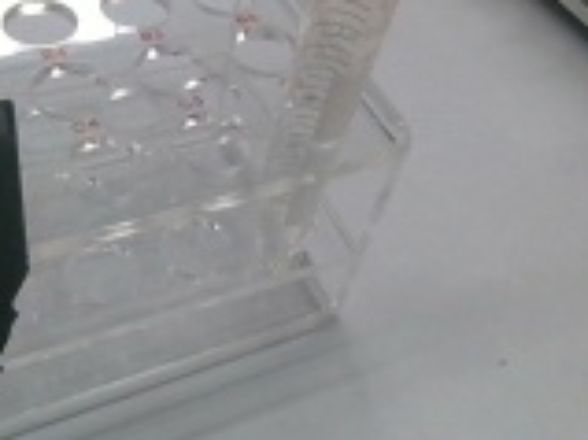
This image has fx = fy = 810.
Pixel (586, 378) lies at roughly 23.5cm from the camera.
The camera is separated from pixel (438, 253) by 25.4cm.
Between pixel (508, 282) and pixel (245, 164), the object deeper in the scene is pixel (508, 282).
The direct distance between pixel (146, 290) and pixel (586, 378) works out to 12.9cm.
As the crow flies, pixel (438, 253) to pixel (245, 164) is 10.3cm.
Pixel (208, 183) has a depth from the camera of 16.7cm.
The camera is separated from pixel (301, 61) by 15.9cm.
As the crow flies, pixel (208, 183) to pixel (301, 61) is 3.2cm.
